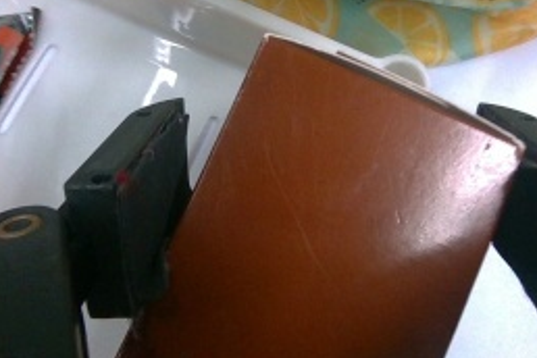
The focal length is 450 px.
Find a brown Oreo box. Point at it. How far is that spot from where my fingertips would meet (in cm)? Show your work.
Where the fingertips would meet: at (325, 149), depth ≈ 11.4 cm
Brown Oreo box: at (334, 236), depth ≈ 7.2 cm
Forward = object depth − fingertip depth = 7.2 − 11.4 = -4.2 cm
Right of the fingertips ≈ -0.2 cm
Down from the fingertips ≈ 1.1 cm
Distance = √(forward² + right² + down²) = √((-4.2)² + (-0.2)² + 1.1²) = 4.3 cm
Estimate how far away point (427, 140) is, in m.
0.072
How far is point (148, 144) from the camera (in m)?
0.079
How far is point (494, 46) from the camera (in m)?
0.163
